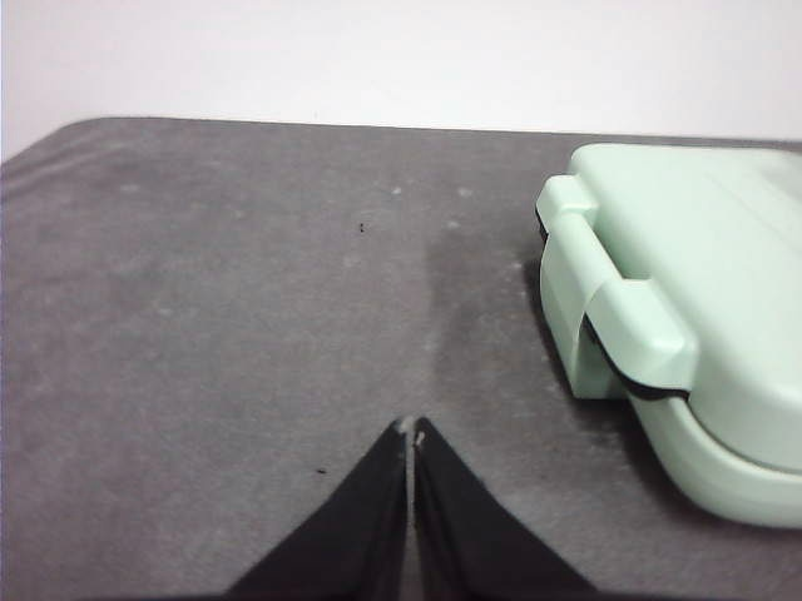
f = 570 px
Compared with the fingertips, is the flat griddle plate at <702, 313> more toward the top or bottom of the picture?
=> The flat griddle plate at <702, 313> is closer to the top edge than the fingertips.
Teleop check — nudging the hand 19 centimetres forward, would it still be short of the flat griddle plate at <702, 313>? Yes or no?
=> No
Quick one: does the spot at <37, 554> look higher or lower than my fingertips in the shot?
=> The spot at <37, 554> is lower in the shot.
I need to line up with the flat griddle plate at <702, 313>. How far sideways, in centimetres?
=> 11.1 centimetres to the right, approximately.
